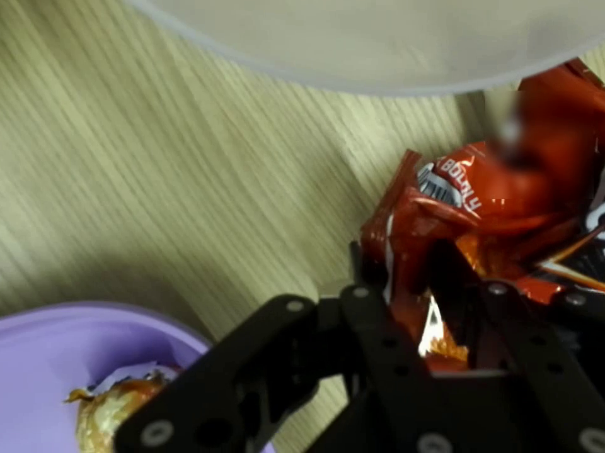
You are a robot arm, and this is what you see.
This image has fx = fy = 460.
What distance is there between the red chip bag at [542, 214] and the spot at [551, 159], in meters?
0.018 m
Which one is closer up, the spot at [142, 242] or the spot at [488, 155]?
the spot at [488, 155]
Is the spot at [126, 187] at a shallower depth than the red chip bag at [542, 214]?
no
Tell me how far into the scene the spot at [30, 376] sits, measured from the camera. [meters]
0.188 m
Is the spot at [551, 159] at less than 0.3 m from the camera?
yes
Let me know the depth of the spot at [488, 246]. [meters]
0.152 m
